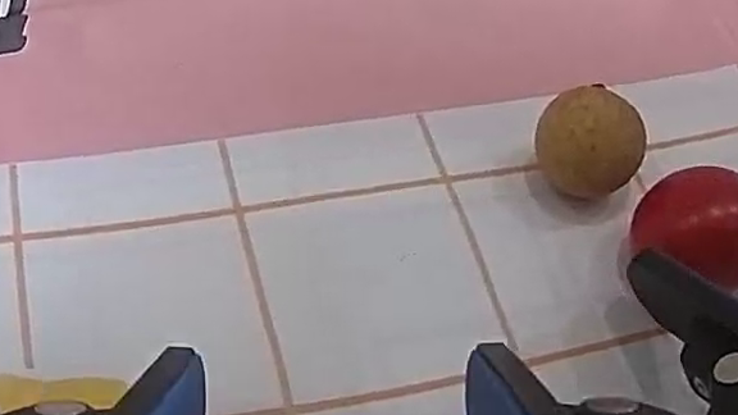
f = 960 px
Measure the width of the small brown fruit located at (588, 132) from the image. 2.6cm
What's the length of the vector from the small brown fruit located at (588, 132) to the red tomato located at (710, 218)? 3.3cm
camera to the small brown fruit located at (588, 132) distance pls 20.5cm
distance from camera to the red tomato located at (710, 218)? 19.0cm
